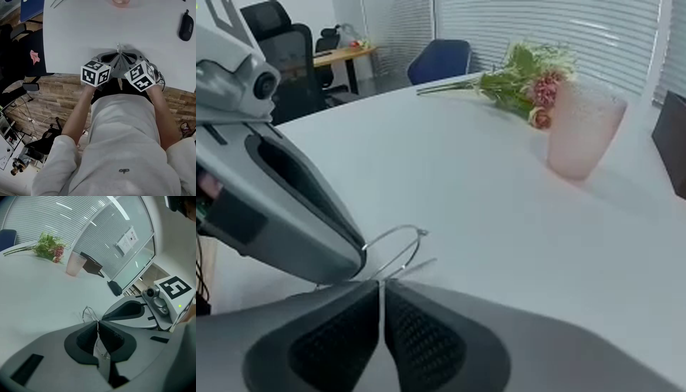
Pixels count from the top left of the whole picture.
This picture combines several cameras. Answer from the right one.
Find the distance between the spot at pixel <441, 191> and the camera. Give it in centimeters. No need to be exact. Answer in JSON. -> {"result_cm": 23}
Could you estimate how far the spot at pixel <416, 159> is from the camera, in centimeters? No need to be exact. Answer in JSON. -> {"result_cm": 27}
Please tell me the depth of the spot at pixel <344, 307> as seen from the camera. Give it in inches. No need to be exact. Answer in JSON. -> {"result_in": 3}
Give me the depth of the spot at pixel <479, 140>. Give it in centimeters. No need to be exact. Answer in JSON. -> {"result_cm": 32}
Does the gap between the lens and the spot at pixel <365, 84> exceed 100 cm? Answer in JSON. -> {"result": true}
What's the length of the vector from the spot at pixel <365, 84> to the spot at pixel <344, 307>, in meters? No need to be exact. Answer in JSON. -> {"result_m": 2.63}
